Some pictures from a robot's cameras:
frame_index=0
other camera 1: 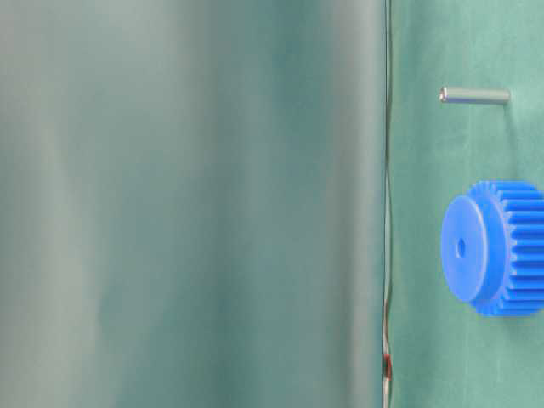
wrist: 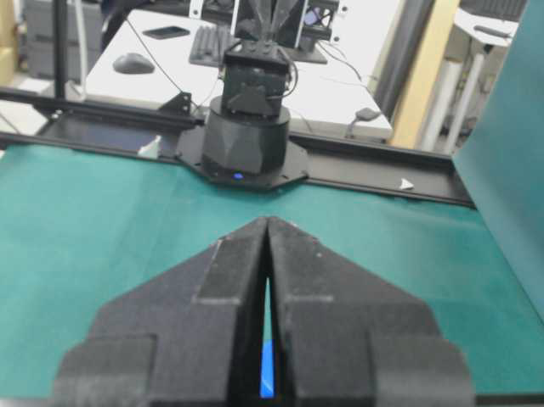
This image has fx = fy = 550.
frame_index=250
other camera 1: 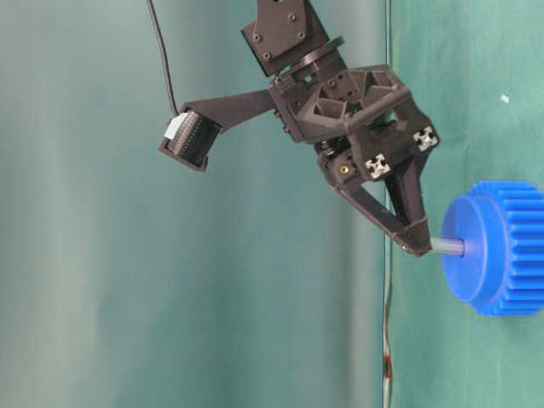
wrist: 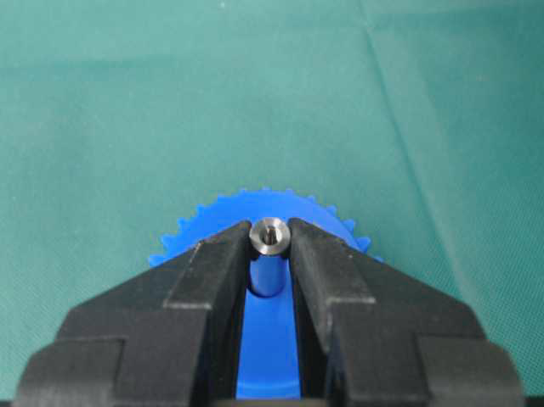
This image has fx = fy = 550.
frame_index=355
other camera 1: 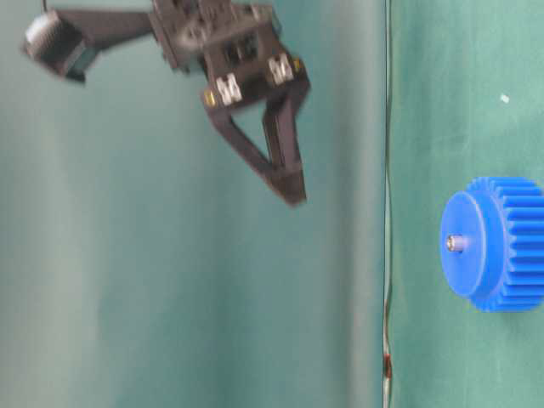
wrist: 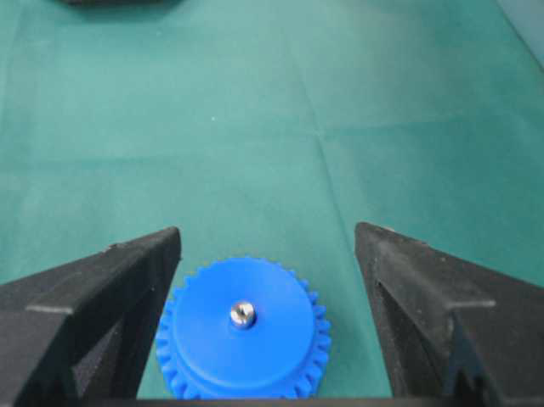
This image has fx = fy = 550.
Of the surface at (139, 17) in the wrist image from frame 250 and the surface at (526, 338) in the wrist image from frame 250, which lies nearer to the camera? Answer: It's the surface at (526, 338) in the wrist image from frame 250.
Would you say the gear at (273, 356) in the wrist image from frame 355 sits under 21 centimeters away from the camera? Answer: no
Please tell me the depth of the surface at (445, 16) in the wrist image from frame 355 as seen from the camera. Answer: Maybe 50.5 centimeters.
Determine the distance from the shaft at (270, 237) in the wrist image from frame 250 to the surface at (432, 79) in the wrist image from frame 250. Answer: Around 14.8 centimeters, point to point.
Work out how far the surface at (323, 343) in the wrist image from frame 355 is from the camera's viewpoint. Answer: It's 28.4 centimeters away.
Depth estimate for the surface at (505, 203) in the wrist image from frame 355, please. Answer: About 37.7 centimeters.
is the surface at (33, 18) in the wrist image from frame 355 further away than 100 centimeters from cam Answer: no
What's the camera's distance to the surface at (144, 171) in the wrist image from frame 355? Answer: About 38.4 centimeters.
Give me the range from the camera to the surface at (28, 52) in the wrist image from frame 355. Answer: The camera is 45.9 centimeters from the surface at (28, 52) in the wrist image from frame 355.
